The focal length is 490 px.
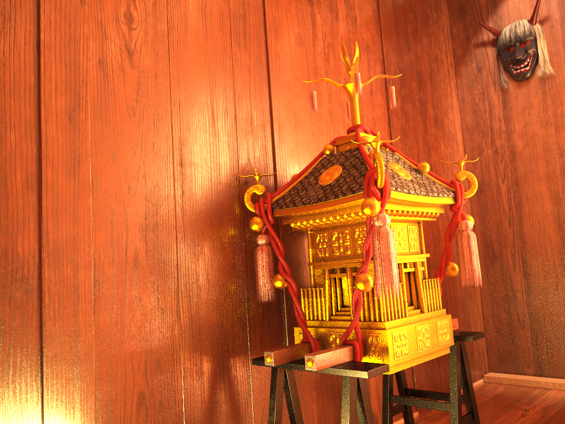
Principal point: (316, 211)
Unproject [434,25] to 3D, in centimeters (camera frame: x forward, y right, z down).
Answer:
(299, 72, -114)

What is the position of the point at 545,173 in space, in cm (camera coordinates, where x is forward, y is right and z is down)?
(272, 128, -22)

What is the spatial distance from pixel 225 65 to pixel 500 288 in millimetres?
2053

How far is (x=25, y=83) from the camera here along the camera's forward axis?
124 centimetres

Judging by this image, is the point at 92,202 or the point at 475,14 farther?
the point at 475,14

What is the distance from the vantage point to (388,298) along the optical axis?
4.20 ft

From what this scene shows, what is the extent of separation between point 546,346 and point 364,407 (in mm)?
1790

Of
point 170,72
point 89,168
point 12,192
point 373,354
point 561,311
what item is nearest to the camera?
point 12,192

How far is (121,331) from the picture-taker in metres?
1.34

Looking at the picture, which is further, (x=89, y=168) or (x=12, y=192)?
(x=89, y=168)

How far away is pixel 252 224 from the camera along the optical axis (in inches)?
64.5

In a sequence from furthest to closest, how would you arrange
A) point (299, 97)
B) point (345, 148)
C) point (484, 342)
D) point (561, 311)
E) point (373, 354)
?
point (484, 342) → point (561, 311) → point (299, 97) → point (345, 148) → point (373, 354)

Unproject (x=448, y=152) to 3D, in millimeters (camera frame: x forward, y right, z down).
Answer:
(2899, 783, -353)

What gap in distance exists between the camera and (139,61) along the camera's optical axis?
4.88ft

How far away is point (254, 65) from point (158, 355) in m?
1.08

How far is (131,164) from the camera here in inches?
56.0

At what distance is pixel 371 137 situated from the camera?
1699 millimetres

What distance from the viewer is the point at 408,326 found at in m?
1.47

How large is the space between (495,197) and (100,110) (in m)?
2.29

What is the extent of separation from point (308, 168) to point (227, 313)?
1.85ft

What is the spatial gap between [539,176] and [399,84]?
0.96m

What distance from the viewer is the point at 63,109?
4.24 feet

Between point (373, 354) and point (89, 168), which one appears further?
point (373, 354)
